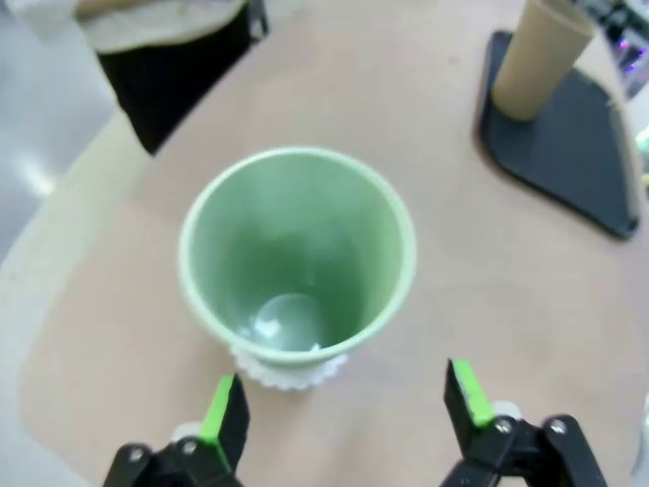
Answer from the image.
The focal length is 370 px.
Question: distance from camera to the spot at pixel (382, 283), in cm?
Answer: 16.3 centimetres.

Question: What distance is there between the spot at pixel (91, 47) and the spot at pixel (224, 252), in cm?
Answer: 53.0 centimetres.

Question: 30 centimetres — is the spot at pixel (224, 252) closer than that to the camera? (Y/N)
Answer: Y.

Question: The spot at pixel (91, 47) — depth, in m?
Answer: 0.440 metres.

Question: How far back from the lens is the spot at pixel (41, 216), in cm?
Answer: 123.5 centimetres.

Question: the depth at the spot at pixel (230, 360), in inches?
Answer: 10.3 inches.

